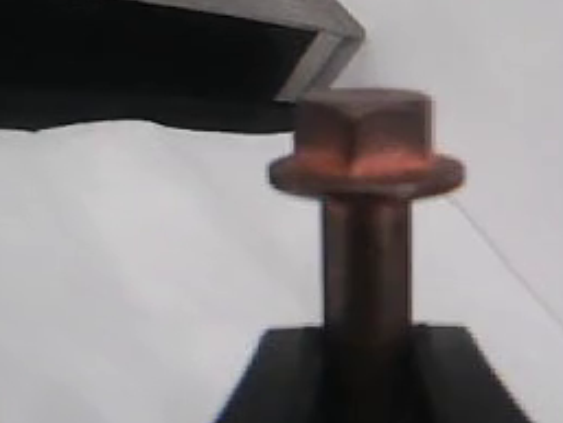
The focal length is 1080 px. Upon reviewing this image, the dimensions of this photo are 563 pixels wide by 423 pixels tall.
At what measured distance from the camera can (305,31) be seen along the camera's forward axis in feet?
2.67

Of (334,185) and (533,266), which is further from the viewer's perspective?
(533,266)

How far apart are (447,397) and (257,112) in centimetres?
72.0

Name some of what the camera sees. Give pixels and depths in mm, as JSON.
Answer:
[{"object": "copper bolt", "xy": [366, 158], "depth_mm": 103}]

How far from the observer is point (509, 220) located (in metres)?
0.82

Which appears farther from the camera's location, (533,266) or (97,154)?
(533,266)

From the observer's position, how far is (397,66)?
87.1 cm

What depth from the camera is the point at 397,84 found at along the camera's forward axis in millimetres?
872

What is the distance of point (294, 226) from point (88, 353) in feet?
0.72

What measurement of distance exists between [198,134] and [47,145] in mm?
130

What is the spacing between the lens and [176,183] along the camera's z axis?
0.63m

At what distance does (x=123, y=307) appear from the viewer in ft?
1.70

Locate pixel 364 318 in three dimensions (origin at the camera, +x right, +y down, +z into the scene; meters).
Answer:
(0.008, 0.011, 0.108)

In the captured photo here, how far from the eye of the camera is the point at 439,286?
0.73 m

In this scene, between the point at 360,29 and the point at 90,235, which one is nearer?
the point at 90,235

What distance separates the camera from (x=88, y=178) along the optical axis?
1.894 feet

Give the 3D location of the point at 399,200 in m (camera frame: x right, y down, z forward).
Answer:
(0.011, -0.001, 0.105)

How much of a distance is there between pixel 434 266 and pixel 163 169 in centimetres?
22.0
